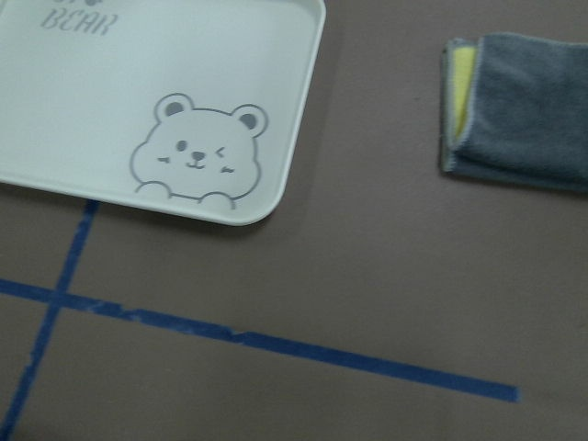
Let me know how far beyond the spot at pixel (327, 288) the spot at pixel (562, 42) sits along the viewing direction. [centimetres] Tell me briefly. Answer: 5.6cm.
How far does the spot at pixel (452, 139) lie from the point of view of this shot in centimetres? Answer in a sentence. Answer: It's roughly 31.7cm from the lens.
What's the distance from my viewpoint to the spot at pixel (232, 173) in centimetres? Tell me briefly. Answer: 32.3cm.
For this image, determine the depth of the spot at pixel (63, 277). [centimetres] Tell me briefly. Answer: 30.8cm from the camera.
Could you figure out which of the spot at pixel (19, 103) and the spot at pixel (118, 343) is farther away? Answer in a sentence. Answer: The more distant is the spot at pixel (19, 103).
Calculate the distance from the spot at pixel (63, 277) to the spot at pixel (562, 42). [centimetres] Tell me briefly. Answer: Approximately 43.7cm.
